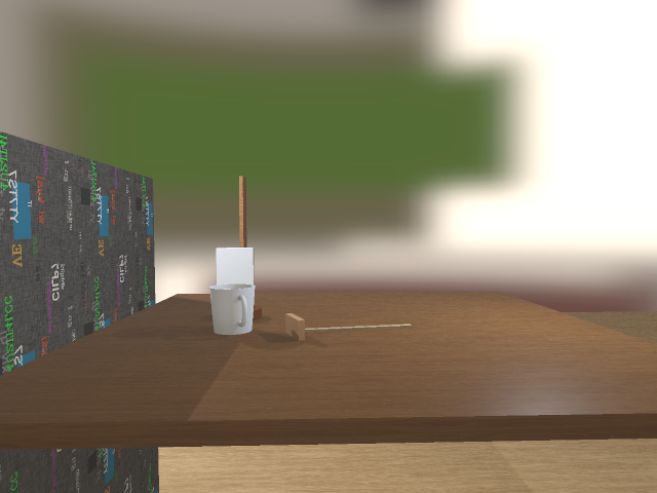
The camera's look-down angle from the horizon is 2°.
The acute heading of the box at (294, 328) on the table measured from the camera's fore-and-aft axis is 24°.
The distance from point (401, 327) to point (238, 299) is 0.36 m.
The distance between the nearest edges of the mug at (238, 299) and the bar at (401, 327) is 0.09 m.
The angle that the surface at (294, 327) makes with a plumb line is 0°.
